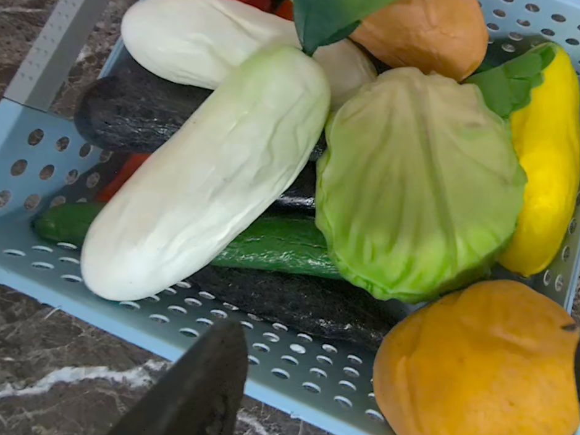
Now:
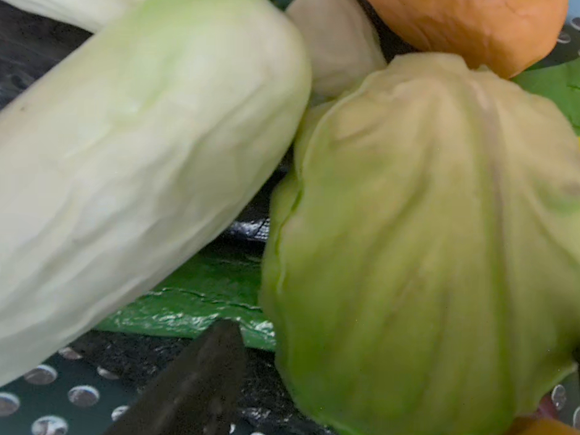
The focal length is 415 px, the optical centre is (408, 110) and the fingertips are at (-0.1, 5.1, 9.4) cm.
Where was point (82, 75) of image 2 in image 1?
[217, 103]
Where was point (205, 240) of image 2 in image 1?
[285, 182]
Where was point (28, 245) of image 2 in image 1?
[205, 183]
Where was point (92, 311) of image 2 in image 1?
[232, 223]
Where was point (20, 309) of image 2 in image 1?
[201, 218]
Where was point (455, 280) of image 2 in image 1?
[411, 177]
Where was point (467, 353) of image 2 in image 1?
[419, 208]
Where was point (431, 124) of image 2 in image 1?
[391, 101]
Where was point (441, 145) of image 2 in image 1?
[396, 110]
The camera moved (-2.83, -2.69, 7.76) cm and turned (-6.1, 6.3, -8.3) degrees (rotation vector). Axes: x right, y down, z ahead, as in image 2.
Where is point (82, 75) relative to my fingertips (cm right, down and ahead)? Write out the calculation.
Match in image 1: (217, 103)
Lens distortion: small
Without the rotation = (217, 103) rotated by (6.1, -6.3, 8.3) degrees = (163, 24)
Shift in x = 163 − 82 = 81 px
Pixels from centre = 163 − 408 = -245 px
Depth = (focal length × move right − pixels from centre × move ahead) ÷ shift = (415 × (-2.83) − (-245) × 7.76) ÷ 81 = (-1174.45 − (-1901.2)) ÷ 81 = 726.75 ÷ 81 = 9.0 cm
Right of the camera = (x − centre x) × depth ÷ focal length = (82 − 408) × 9.0 ÷ 415 = -7.1 cm
Down from the camera = (y − centre y) × depth ÷ focal length = (75 − 110) × 9.0 ÷ 415 = -0.8 cm
Offset = (right, down, depth) − fingertips = (-7.1, -0.8, 9.0) − (-0.1, 5.1, 9.4) = (-7.0, -5.9, -0.4) cm
If I closed now, would that point be between the fingertips? no
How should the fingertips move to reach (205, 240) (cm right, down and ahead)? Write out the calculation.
Match in image 1: (285, 182)
Lens distortion: small
Without the rotation = (285, 182) rotated by (6.1, -6.3, 8.3) degrees = (229, 117)
Shift in y = 117 − 240 = -123 px
Pixels from centre = 117 − 110 = 7 px
Depth = (focal length × move down − pixels from centre × move ahead) ÷ shift = (415 × (-2.69) − 7 × 7.76) ÷ (-123) = (-1116.35 − 54.32) ÷ (-123) = -1170.67 ÷ (-123) = 9.5 cm
Right of the camera ≈ -4.7 cm
Down from the camera ≈ 2.8 cm
Offset = (right, down, depth) − fingertips = (-4.7, 2.8, 9.5) − (-0.1, 5.1, 9.4) = (-4.6, -2.3, 0.1) cm
If I closed now, would that point be between the fingertips? no
